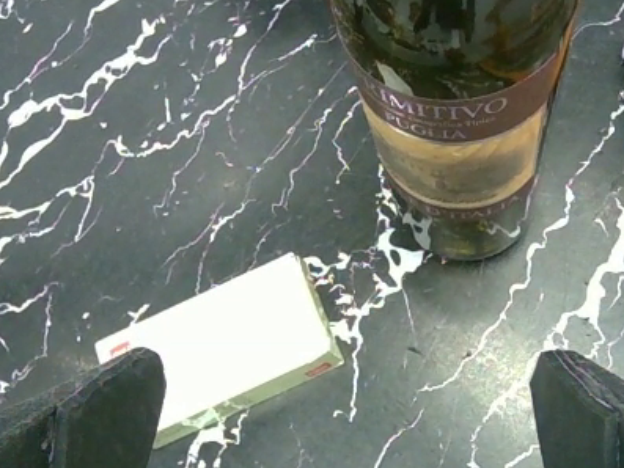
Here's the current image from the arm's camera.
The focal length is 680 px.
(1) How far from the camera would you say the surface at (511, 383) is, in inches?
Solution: 12.9
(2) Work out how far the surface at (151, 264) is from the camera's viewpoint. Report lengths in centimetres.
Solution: 39.8
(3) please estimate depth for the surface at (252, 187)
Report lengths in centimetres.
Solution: 39.9
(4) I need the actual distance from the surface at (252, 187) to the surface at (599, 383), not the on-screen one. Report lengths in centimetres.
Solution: 30.4
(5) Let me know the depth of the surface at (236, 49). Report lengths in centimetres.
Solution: 43.3
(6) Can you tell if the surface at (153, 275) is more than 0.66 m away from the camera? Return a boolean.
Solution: False
